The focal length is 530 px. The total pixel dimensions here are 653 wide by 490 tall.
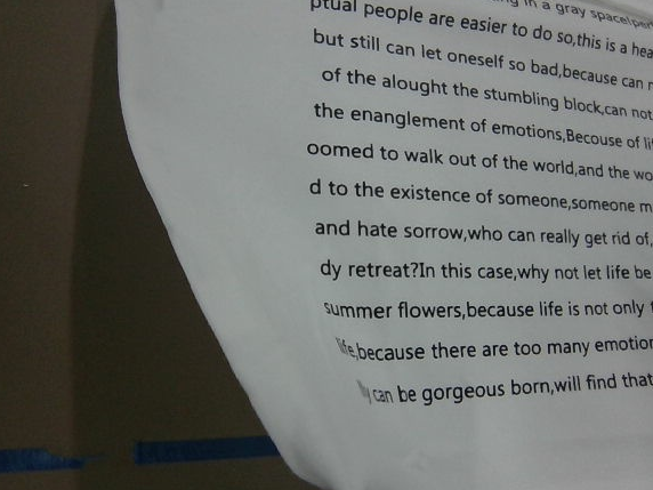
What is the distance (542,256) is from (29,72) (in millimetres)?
299

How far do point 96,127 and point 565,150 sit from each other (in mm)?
280

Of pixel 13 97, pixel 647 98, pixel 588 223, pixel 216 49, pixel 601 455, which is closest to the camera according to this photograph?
pixel 13 97

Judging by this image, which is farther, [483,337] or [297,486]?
[483,337]

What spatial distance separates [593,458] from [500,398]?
2.67 inches

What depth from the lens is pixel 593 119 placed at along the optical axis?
355 mm

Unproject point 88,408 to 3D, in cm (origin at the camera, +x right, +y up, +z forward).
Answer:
(-10.9, -7.5, 24.1)

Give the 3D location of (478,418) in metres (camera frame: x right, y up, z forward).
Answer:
(0.083, -0.095, 0.291)

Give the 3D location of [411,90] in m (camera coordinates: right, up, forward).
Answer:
(0.051, 0.092, 0.319)

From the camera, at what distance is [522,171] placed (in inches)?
12.98

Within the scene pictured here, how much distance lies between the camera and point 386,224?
0.974ft

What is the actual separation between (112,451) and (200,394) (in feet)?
0.149

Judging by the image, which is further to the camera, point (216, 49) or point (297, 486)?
point (216, 49)

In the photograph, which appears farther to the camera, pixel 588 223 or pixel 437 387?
pixel 588 223

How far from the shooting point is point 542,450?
298mm

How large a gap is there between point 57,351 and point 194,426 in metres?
0.072

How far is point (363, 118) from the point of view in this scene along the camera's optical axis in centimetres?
30.6

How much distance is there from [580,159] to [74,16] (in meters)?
0.309

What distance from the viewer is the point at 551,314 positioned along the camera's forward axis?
0.318 metres

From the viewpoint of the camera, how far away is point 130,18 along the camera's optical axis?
27.6cm

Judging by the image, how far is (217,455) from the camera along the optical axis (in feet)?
0.829

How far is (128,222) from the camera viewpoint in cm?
26.0

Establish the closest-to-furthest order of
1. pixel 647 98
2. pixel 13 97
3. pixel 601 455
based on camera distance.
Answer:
1. pixel 13 97
2. pixel 601 455
3. pixel 647 98
